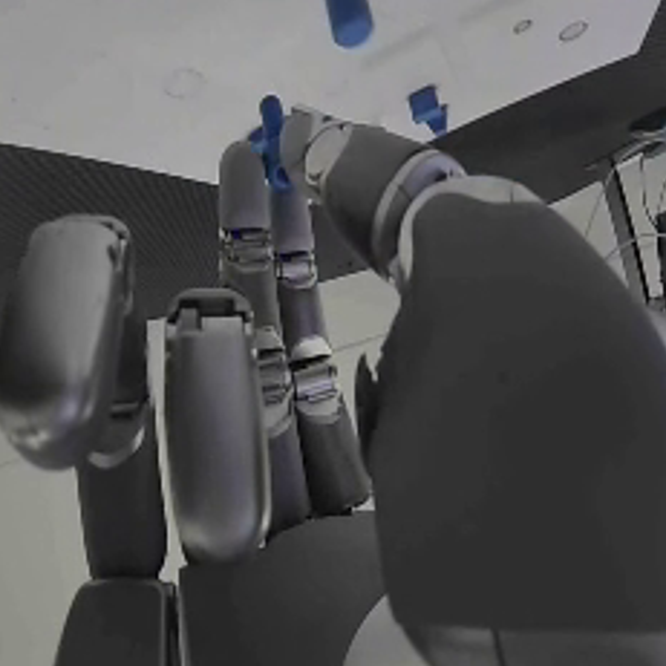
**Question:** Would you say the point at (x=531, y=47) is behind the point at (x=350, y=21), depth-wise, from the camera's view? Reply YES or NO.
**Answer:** YES.

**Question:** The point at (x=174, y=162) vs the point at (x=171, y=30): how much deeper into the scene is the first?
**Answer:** I'd say 12.1cm.

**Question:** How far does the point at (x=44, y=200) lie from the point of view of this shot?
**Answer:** Around 25.1cm.

